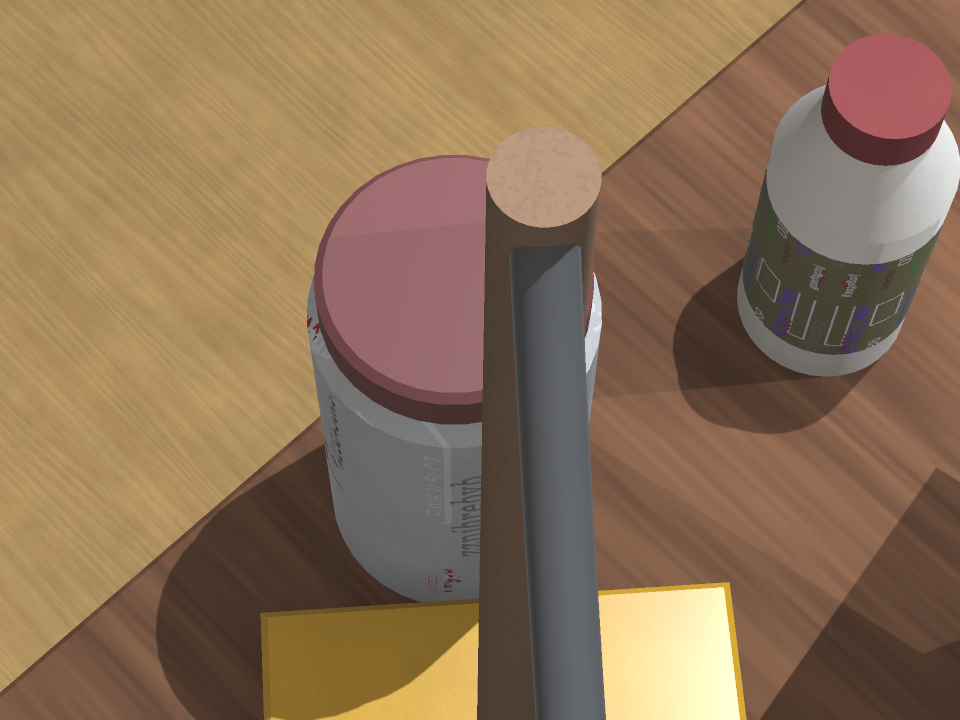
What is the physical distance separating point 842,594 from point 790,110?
0.443 feet

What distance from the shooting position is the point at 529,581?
1.075 ft

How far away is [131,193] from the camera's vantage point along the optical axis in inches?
59.00

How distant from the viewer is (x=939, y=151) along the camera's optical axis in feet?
1.856

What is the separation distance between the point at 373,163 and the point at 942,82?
0.979 metres

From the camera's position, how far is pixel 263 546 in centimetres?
62.4

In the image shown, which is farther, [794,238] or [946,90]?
[794,238]

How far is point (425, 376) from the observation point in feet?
1.622

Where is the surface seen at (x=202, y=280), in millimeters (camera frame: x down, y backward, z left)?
(-52, -1472, 181)

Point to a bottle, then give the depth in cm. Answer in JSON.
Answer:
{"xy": [850, 209], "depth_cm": 56.7}

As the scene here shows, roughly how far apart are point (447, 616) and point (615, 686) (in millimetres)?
48

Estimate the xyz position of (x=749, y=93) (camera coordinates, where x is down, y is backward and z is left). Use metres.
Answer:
(-0.081, -0.686, -0.082)

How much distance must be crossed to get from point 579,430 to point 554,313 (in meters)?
0.018

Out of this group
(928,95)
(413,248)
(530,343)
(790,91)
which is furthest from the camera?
(790,91)

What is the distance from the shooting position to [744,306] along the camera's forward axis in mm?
647

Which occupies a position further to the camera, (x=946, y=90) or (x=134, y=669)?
(x=134, y=669)

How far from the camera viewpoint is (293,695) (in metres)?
0.591

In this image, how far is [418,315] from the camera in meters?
0.500
